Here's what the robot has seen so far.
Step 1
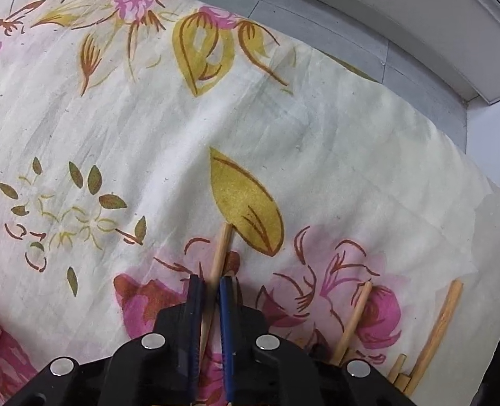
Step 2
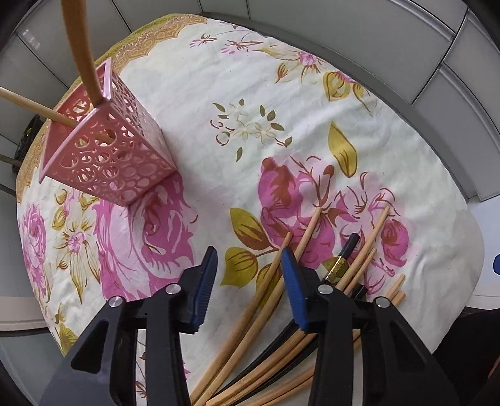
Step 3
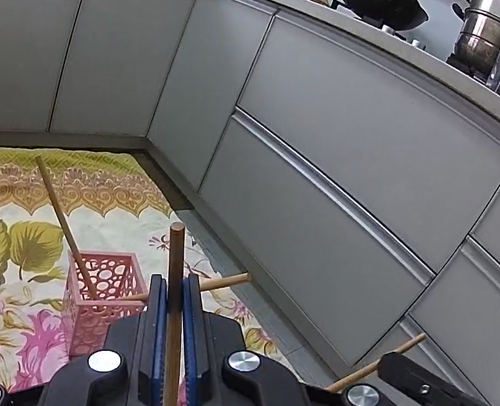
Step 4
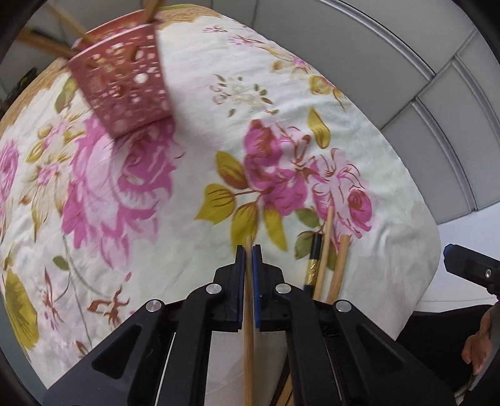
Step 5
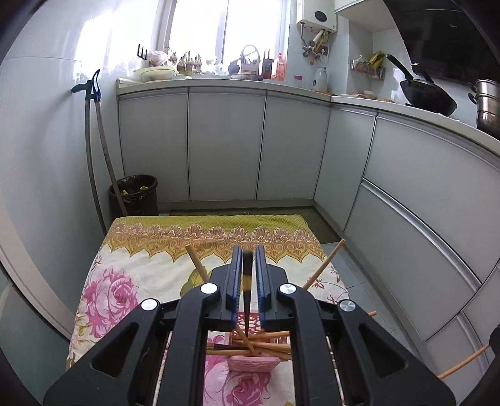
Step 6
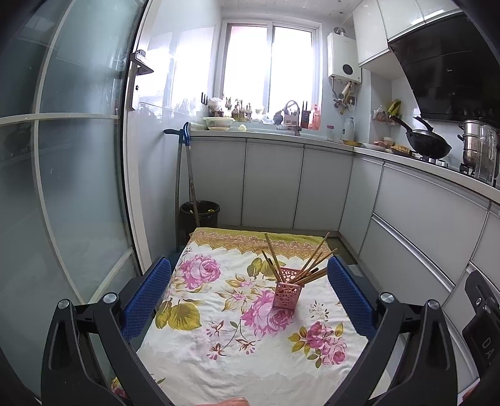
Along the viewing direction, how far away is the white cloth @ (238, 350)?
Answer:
Approximately 353 millimeters
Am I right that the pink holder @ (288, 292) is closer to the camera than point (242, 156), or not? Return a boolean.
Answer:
True
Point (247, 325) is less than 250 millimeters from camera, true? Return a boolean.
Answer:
False
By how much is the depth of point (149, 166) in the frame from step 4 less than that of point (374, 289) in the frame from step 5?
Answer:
564 millimeters
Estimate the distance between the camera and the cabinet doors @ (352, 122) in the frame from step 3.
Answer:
Approximately 865 millimeters
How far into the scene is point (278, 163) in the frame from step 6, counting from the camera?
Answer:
Approximately 1312 millimeters
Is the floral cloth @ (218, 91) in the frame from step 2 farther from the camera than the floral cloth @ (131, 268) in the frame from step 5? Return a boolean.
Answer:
False
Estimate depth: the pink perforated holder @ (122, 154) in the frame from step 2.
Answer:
Approximately 114 millimeters
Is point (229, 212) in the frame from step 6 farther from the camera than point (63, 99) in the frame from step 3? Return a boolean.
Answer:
True
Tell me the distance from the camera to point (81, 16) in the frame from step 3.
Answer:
Approximately 991 millimeters
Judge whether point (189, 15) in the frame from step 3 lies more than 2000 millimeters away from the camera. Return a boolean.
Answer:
False
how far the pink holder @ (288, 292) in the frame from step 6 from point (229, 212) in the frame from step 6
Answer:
Approximately 1012 millimeters
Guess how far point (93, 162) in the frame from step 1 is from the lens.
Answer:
Approximately 121 millimeters
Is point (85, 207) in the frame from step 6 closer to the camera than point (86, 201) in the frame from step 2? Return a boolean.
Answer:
False
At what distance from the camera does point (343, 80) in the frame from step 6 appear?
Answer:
Approximately 1476 millimeters
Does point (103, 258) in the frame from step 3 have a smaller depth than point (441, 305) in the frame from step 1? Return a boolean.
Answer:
False
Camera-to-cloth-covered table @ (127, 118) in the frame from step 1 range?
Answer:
Approximately 125 millimeters
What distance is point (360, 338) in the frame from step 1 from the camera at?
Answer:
Approximately 133 millimeters
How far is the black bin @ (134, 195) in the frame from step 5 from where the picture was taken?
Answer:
Approximately 713 millimeters
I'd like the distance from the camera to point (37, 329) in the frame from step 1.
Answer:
Approximately 107 millimeters
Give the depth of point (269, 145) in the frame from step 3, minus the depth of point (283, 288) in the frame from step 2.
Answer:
910 millimeters
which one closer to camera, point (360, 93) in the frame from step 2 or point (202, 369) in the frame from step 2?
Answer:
Point (202, 369) in the frame from step 2
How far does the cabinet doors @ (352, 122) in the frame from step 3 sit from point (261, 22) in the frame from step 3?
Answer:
Approximately 421 millimeters
